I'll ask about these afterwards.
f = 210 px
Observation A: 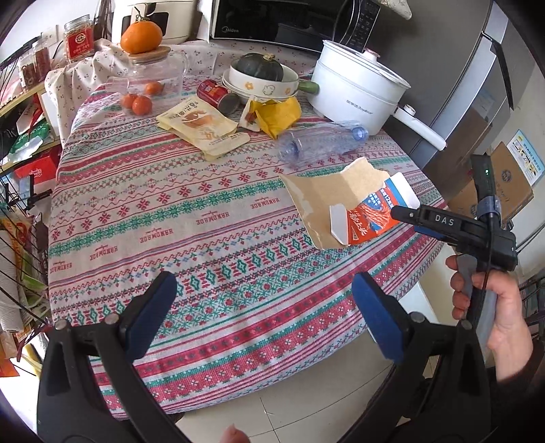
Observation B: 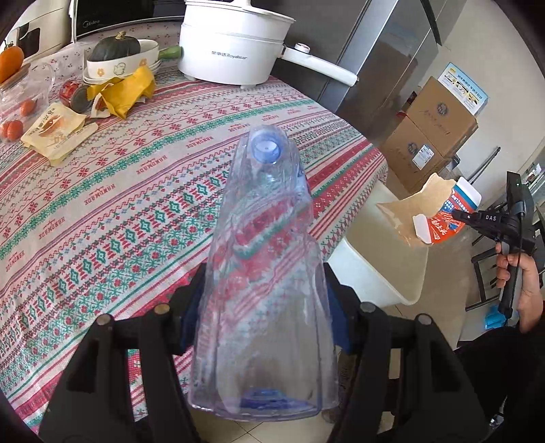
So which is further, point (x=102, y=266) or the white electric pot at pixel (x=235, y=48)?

the white electric pot at pixel (x=235, y=48)

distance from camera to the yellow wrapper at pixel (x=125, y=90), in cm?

~22.4 cm

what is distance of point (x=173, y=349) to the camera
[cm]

~6.1 cm

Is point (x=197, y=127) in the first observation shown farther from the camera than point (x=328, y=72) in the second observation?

no

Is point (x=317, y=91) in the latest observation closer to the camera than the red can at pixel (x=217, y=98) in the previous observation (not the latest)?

no

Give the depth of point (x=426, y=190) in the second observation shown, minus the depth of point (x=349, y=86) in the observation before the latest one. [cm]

-4.8 cm

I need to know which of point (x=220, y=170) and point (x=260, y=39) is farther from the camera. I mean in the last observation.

point (x=260, y=39)

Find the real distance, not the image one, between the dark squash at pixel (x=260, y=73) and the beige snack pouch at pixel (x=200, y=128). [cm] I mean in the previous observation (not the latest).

~15.9 cm

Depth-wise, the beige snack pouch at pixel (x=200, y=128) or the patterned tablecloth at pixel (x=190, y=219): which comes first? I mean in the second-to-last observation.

the patterned tablecloth

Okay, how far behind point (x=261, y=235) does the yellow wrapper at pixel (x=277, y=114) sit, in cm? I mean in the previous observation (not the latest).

~9.5 cm

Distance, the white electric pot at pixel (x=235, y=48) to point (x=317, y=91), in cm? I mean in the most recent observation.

~35.2 cm

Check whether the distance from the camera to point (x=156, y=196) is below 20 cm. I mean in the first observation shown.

no

